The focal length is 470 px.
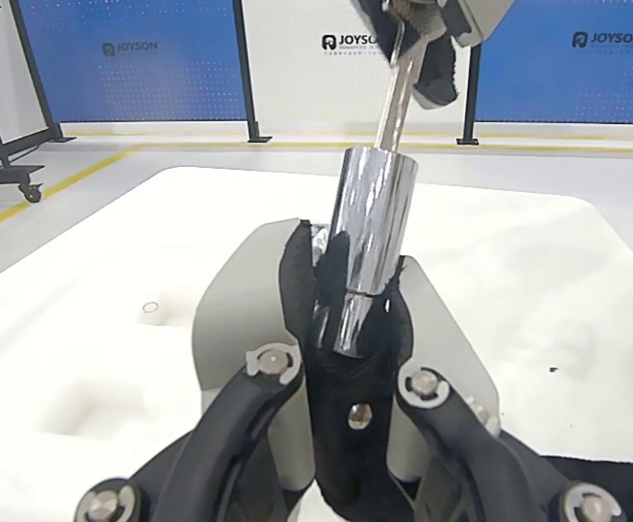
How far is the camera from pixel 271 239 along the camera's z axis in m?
0.12

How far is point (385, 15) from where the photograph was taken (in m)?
0.12

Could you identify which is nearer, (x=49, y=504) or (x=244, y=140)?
(x=49, y=504)

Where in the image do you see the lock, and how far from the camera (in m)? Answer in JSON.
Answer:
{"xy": [370, 229], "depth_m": 0.115}

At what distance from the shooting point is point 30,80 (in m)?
3.39

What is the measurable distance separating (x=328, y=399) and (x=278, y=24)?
3.21m

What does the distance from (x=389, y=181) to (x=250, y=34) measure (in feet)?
10.62

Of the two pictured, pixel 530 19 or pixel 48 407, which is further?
pixel 530 19

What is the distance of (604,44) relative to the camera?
2.53 meters

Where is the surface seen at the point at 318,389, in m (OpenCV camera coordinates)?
(0.001, 0.031, 0.111)

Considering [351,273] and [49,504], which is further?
[49,504]

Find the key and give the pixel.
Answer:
(394, 100)

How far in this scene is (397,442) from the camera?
89 mm

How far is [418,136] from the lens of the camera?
3081mm

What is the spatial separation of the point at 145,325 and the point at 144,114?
11.378ft

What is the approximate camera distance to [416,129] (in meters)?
3.12

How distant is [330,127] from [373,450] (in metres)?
3.25

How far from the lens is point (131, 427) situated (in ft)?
0.76

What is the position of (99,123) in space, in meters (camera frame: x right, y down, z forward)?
(-1.609, -1.020, 3.549)
